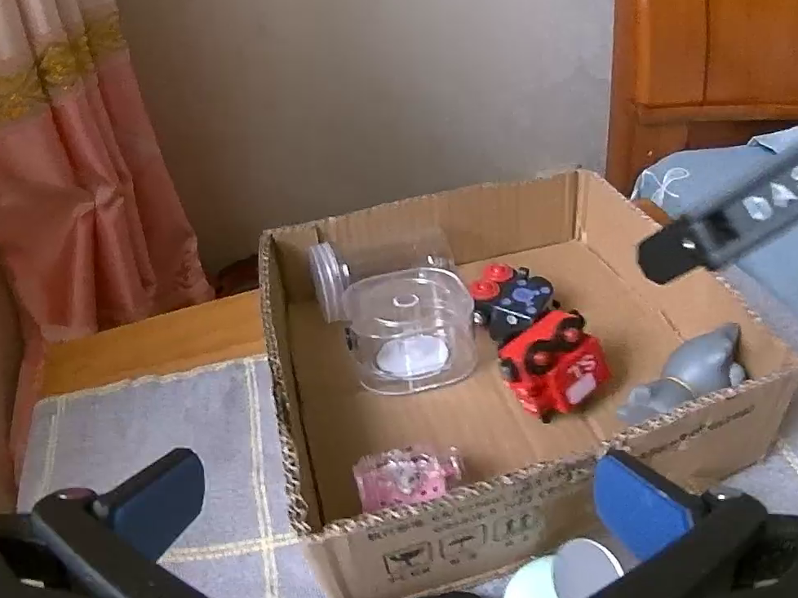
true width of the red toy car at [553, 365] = 0.053 m
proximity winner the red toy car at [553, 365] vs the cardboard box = the cardboard box
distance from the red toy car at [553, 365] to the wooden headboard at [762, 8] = 0.820 m
